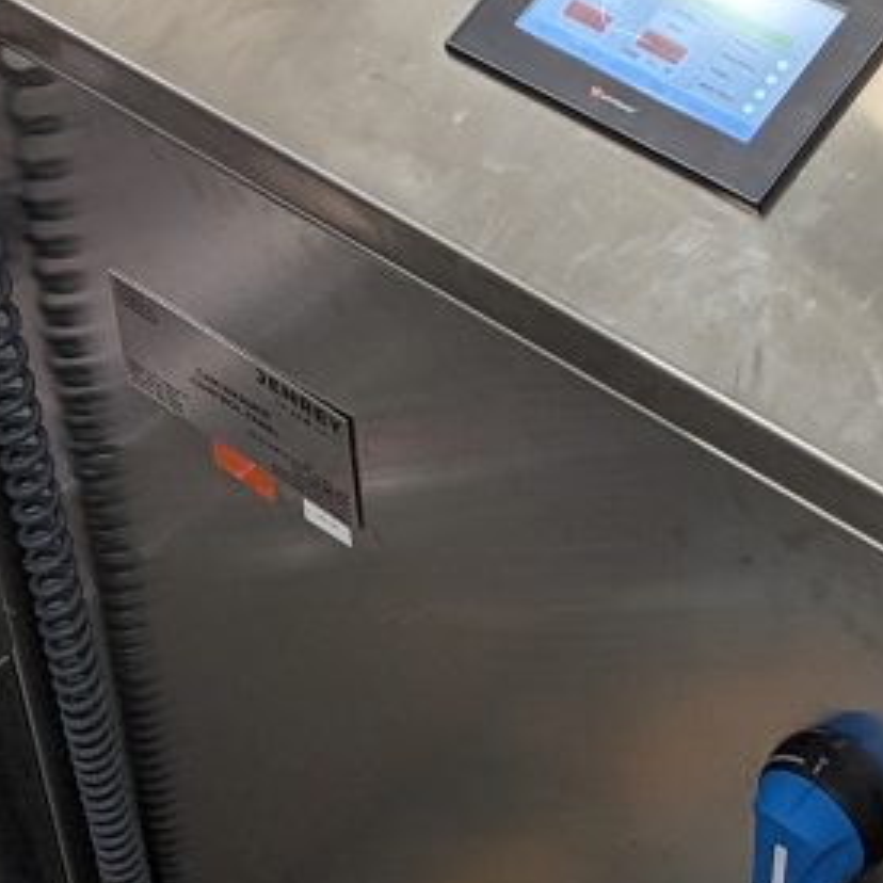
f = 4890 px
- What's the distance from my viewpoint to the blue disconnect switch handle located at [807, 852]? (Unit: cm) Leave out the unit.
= 217.2
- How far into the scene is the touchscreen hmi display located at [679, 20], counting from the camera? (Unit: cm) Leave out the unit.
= 220.4
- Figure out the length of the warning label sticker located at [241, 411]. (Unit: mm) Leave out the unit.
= 164
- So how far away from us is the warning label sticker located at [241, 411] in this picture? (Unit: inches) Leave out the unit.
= 94.0
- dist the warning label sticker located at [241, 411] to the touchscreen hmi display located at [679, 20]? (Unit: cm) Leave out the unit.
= 34.3
